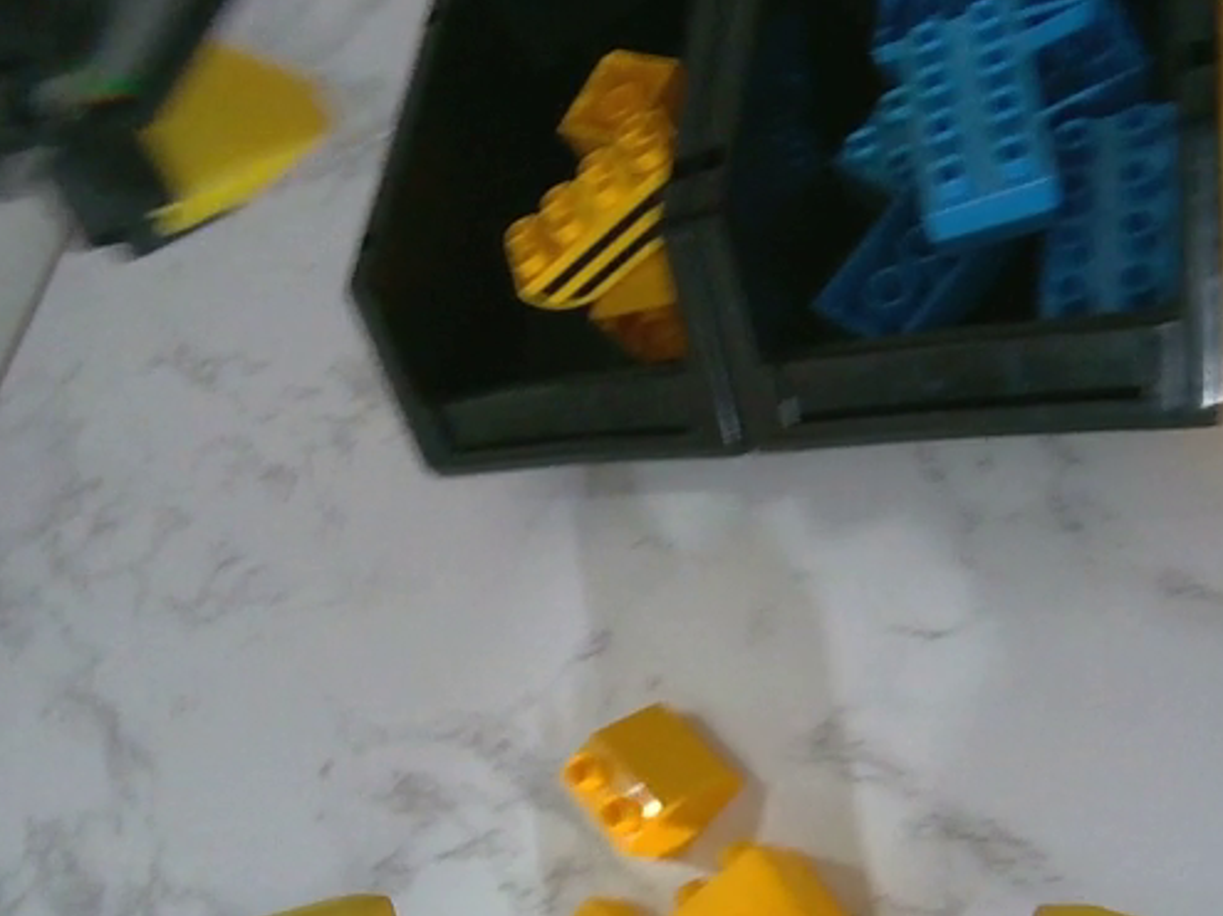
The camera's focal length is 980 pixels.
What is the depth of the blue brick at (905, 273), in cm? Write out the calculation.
Actual size ≈ 3.6 cm
Opposite edges: (864, 241), (962, 316)
Size in pixels = √((962 - 864)² + (316 - 241)²) = 123 px
Distance from the camera = focal length · actual size / size in pixels = 980 · 3.6 / 123 = 28.7 cm
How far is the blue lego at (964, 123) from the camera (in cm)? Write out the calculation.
Actual size ≈ 3.3 cm
Opposite edges: (912, 134), (1041, 107)
Size in pixels = √((1041 - 912)² + (134 - 107)²) = 132 px
Distance from the camera = focal length · actual size / size in pixels = 980 · 3.3 / 132 = 24.5 cm
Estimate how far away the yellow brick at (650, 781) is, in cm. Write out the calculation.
Actual size ≈ 3.8 cm
Opposite edges: (604, 729), (696, 832)
Size in pixels = √((696 - 604)² + (832 - 729)²) = 138 px
Distance from the camera = focal length · actual size / size in pixels = 980 · 3.8 / 138 = 27.0 cm
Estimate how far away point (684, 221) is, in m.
0.244
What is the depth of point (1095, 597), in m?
0.246
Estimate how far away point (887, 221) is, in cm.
27.5
